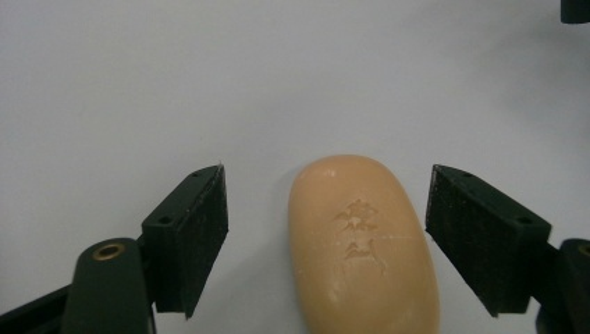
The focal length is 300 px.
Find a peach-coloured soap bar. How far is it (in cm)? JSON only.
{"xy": [365, 279], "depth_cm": 11.3}
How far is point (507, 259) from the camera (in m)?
0.068
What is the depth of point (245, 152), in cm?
17.2
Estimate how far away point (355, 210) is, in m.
0.129
